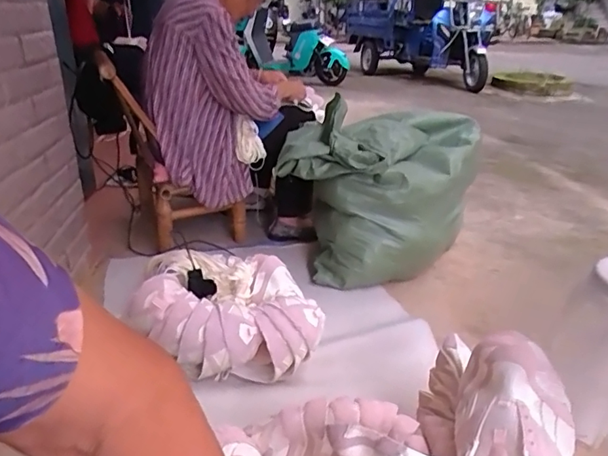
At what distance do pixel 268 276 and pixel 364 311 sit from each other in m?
0.362

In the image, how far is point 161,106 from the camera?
1424 millimetres

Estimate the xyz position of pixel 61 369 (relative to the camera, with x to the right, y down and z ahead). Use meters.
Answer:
(-0.109, 0.064, 0.225)

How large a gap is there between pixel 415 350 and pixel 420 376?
6.3 cm

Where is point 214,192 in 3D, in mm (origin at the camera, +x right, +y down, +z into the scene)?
(-272, -107, 1535)

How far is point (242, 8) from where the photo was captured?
1495 millimetres

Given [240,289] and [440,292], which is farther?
[440,292]

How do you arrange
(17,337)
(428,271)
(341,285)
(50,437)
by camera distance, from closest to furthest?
(17,337), (50,437), (341,285), (428,271)

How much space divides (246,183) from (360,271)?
439mm

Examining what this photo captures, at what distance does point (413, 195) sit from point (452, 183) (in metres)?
0.133

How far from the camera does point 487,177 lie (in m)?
2.742

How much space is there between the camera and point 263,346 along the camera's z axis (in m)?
1.052

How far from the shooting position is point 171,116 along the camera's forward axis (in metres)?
1.431

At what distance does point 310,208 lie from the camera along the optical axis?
68.54 inches

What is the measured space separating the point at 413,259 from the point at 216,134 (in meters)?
0.678

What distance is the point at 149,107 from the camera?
4.737 feet

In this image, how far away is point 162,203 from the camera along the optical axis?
1523 millimetres

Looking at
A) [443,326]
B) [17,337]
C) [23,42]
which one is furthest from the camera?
[443,326]

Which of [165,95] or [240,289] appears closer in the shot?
[240,289]

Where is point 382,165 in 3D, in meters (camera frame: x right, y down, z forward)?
(0.206, -0.164, 1.334)

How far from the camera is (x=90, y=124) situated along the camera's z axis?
157.7 cm

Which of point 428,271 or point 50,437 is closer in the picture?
point 50,437

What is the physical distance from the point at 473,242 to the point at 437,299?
0.466 m
